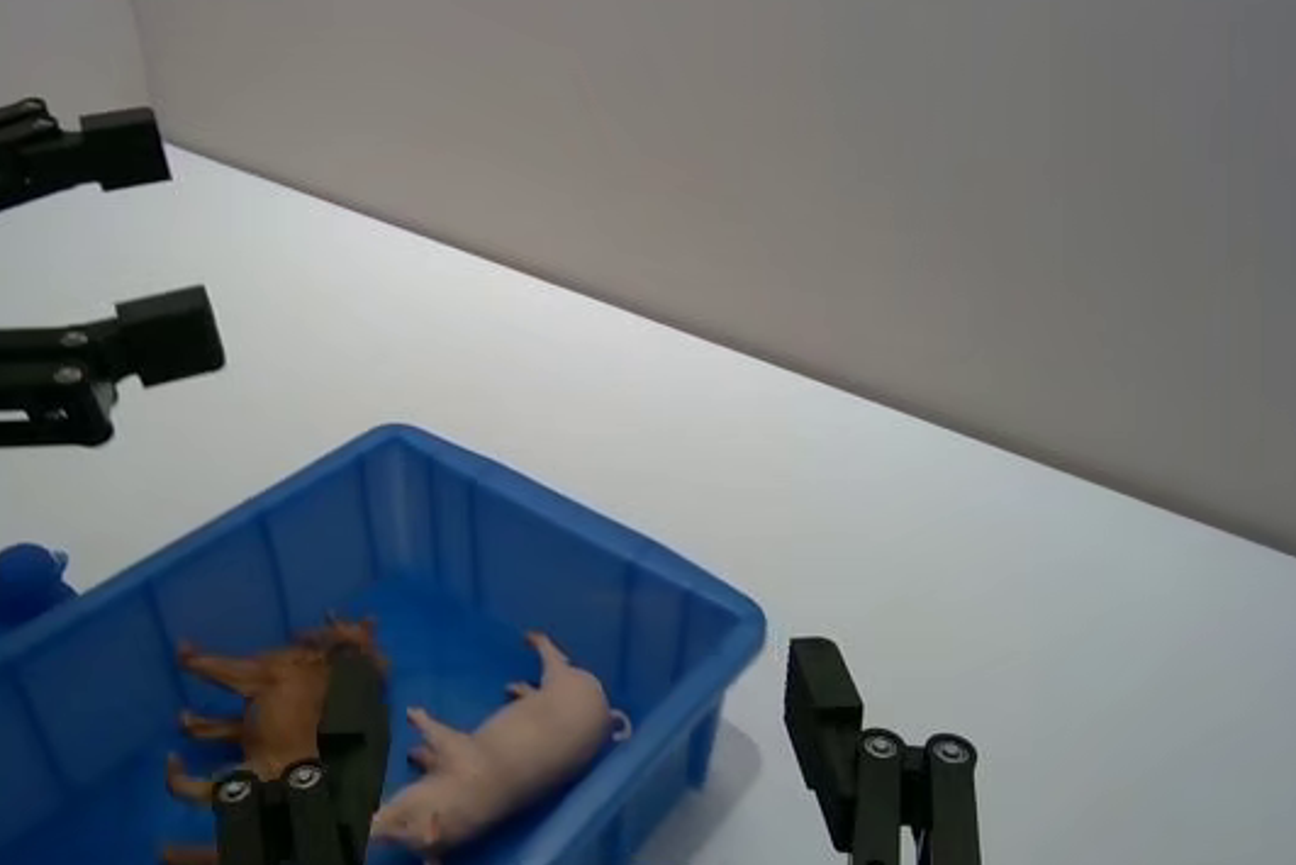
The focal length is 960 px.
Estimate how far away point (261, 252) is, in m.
0.698
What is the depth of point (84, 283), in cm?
66.0
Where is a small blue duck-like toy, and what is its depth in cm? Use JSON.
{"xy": [23, 576], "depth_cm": 36.1}
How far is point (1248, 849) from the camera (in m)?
0.317
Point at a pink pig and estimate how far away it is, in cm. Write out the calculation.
Position in the image: (483, 773)
Opposite edges: (381, 838), (580, 670)
Apparent span = √((580 − 381)² + (838 − 670)²) = 260 px
Actual span ≈ 8.5 cm
Distance from the camera = focal length × actual span ÷ apparent span = 960 × 8.5 ÷ 260 = 31.4 cm
